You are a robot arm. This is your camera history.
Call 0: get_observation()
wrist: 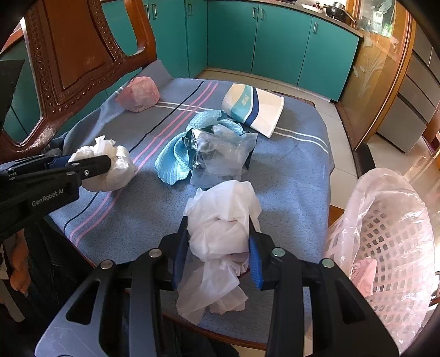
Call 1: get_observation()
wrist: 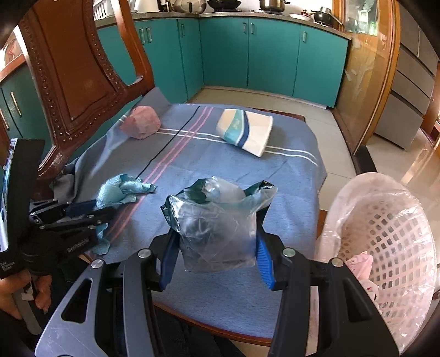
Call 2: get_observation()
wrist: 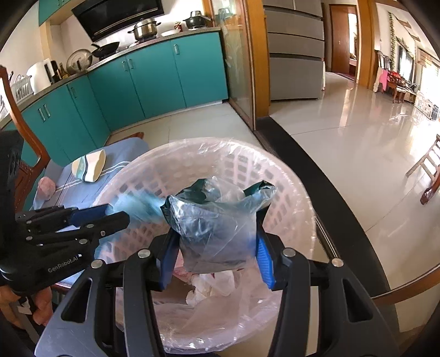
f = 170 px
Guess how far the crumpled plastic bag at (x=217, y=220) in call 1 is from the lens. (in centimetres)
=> Approx. 8.9 centimeters
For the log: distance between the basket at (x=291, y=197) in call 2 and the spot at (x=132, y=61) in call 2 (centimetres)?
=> Approx. 163.3 centimeters
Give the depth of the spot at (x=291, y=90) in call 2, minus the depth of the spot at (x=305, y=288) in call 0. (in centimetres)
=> 131.0 centimeters
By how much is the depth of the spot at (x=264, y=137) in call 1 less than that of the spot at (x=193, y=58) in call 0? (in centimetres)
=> 84.2 centimeters
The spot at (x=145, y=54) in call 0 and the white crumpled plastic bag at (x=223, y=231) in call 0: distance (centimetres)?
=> Approx. 41.9 centimeters
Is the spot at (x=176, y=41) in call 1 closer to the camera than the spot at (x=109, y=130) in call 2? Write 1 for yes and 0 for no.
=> 1
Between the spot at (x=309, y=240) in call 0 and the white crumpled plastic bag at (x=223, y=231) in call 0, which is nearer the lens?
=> The white crumpled plastic bag at (x=223, y=231) in call 0
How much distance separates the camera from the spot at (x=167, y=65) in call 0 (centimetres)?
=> Approx. 86.9 centimeters
